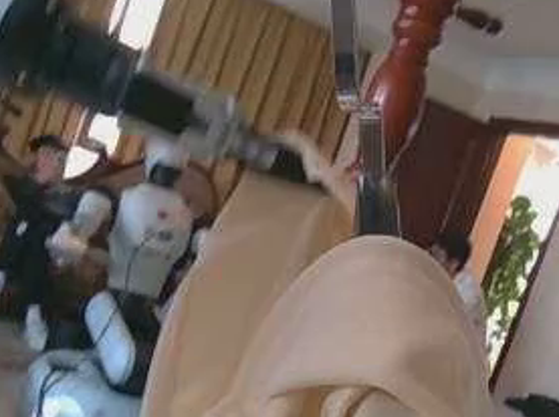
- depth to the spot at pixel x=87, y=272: 3.01 metres
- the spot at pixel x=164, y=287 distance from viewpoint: 2.97 metres
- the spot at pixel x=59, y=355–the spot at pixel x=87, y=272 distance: 0.40 metres
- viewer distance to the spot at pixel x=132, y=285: 2.87 metres
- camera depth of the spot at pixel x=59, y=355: 2.71 metres
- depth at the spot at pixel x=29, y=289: 3.56 metres
